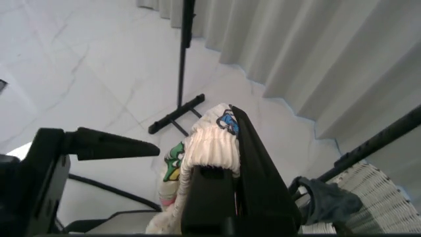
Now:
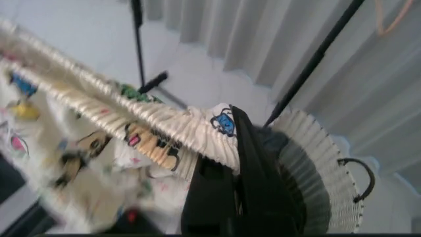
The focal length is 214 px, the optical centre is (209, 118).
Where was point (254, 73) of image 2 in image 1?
[298, 103]
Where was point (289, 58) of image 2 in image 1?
[343, 92]
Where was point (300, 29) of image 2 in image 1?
[362, 62]
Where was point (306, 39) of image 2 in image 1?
[370, 74]
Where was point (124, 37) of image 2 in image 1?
[163, 54]
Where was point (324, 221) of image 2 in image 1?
out of view
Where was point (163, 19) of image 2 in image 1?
[204, 39]
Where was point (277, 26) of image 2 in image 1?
[335, 57]
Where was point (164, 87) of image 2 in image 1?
[198, 110]
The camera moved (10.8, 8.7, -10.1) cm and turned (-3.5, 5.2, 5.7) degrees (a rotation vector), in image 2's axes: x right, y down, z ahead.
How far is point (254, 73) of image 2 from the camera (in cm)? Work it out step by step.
Same point in image 1: (298, 103)
Lens distortion: small
Corrected for the turn = (298, 103) rotated by (3.5, -5.2, -5.7) degrees = (274, 83)
Disparity in x = 274 - 254 = 20 px
Pixels from centre = 274 - 209 = 65 px
Depth = (focal length * move right - pixels from centre * move ahead) / disparity = (214 * 10.8 - 65 * (-10.1)) / 20 = (2311.2 - (-656.5)) / 20 = 2967.7 / 20 = 148.4 cm
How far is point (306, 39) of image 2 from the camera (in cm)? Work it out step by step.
Same point in image 1: (370, 74)
Lens distortion: small
Corrected for the turn = (370, 74) rotated by (3.5, -5.2, -5.7) degrees = (338, 49)
Disparity in x = 338 - 306 = 32 px
Pixels from centre = 338 - 209 = 129 px
Depth = (focal length * move right - pixels from centre * move ahead) / disparity = (214 * 10.8 - 129 * (-10.1)) / 32 = (2311.2 - (-1302.9)) / 32 = 3614.1 / 32 = 112.9 cm
